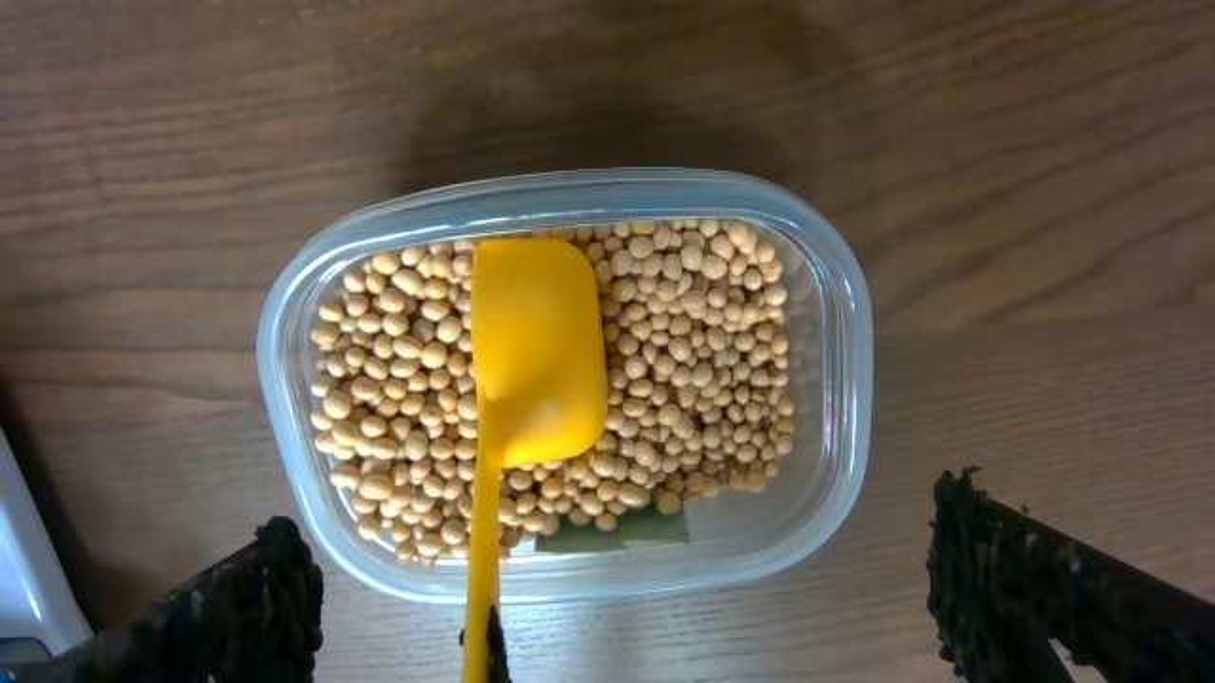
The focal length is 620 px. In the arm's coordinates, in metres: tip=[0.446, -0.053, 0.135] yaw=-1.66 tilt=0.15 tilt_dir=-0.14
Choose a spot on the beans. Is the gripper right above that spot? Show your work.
Beans: at (693, 361)
Spot straight below the gripper: (601, 400)
Gap right in the image ≈ 0.028 m
Gap up in the image ≈ 0.002 m
Image right, in the arm's axes = (cos(yaw), sin(yaw)) = (cos(-1.66), sin(-1.66)) = (-0.089, -0.996)
Image up, in the arm's axes = (-sin(yaw), cos(yaw)) = (0.996, -0.089)
Move = gap right × image right + gap up × image up = 0.028 × (-0.089, -0.996) + 0.002 × (0.996, -0.089) = (-0.001, -0.028) m
Goal = tip + move = (0.446, -0.053) + (-0.001, -0.028) = (0.445, -0.081) m
Distance to move = √((-0.001)² + (-0.028)²) = 0.028 m
Lined up (within 0.02 m)? 0.028 ≥ 0.02, so no
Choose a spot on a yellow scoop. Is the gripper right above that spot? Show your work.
Yellow scoop: at (538, 351)
Spot straight below the gripper: (601, 400)
Gap right in the image ≈ -0.015 m
Gap up in the image ≈ 0.014 m
Image right, in the arm's axes = (cos(yaw), sin(yaw)) = (cos(-1.66), sin(-1.66)) = (-0.089, -0.996)
Image up, in the arm's axes = (-sin(yaw), cos(yaw)) = (0.996, -0.089)
Move = gap right × image right + gap up × image up = -0.015 × (-0.089, -0.996) + 0.014 × (0.996, -0.089) = (0.015, 0.014) m
Goal = tip + move = (0.446, -0.053) + (0.015, 0.014) = (0.461, -0.039) m
Distance to move = √(0.015² + 0.014²) = 0.021 m
Lined up (within 0.02 m)? 0.021 ≥ 0.02, so no
